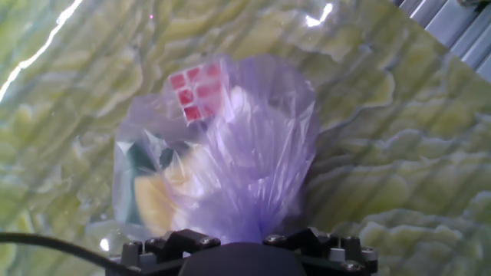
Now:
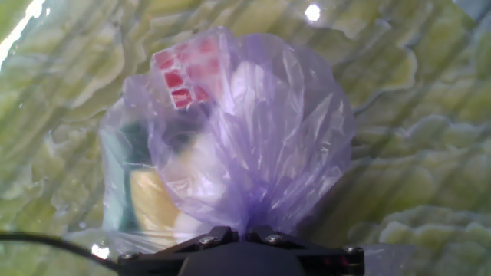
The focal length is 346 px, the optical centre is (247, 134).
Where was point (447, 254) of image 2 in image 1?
[419, 251]
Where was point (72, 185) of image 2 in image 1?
[96, 182]
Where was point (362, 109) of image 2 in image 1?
[346, 123]
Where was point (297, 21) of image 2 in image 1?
[291, 45]
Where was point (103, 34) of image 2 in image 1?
[124, 56]
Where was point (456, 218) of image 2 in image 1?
[427, 220]
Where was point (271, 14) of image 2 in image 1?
[269, 39]
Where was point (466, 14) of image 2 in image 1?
[438, 41]
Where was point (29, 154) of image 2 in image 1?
[59, 156]
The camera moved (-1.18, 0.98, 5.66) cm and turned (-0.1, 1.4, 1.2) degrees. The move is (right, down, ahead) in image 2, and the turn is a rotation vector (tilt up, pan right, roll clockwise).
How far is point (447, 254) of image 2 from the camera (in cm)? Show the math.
Match in image 1: (419, 251)
Lens distortion: small
With the camera's turn undone = (419, 251) rotated by (0.1, -1.4, -1.2) degrees = (411, 245)
Disparity in x = 411 − 447 = -36 px
Pixels from centre = 411 − 247 = 164 px
Depth = (focal length × move right − pixels from centre × move ahead) ÷ disparity = (346 × (-1.18) − 164 × 5.66) ÷ (-36) = (-408.28 − 928.24) ÷ (-36) = -1336.52 ÷ (-36) = 37.1 cm
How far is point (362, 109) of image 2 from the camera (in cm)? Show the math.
Match in image 1: (346, 123)
Lens distortion: small
With the camera's turn undone = (346, 123) rotated by (0.1, -1.4, -1.2) degrees = (337, 121)
Disparity in x = 337 − 362 = -25 px
Pixels from centre = 337 − 247 = 90 px
Depth = (focal length × move right − pixels from centre × move ahead) ÷ disparity = (346 × (-1.18) − 90 × 5.66) ÷ (-25) = (-408.28 − 509.4) ÷ (-25) = -917.68 ÷ (-25) = 36.7 cm
